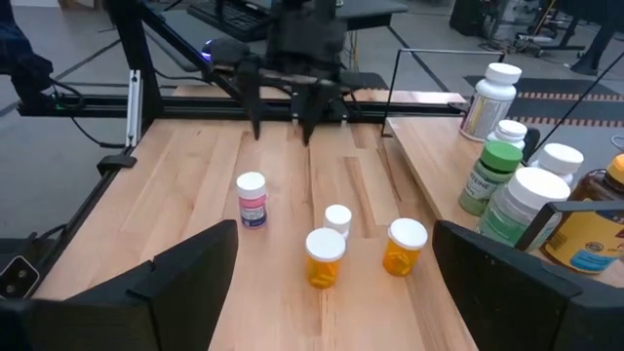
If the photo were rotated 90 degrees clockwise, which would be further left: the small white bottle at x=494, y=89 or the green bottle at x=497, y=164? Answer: the green bottle
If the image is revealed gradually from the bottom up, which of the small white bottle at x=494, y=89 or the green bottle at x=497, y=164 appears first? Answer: the green bottle
